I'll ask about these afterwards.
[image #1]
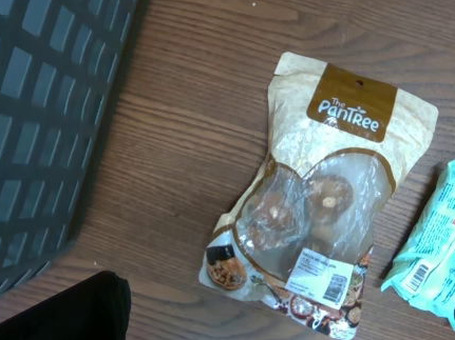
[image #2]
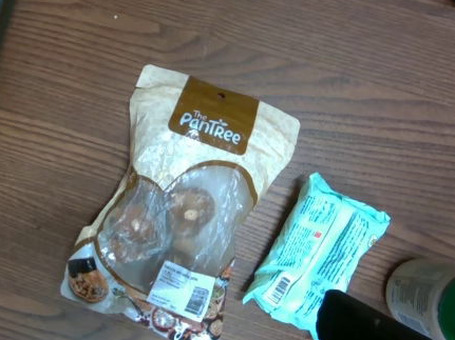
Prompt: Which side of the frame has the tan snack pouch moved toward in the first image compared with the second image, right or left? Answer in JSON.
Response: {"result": "right"}

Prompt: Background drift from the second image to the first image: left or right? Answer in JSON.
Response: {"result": "right"}

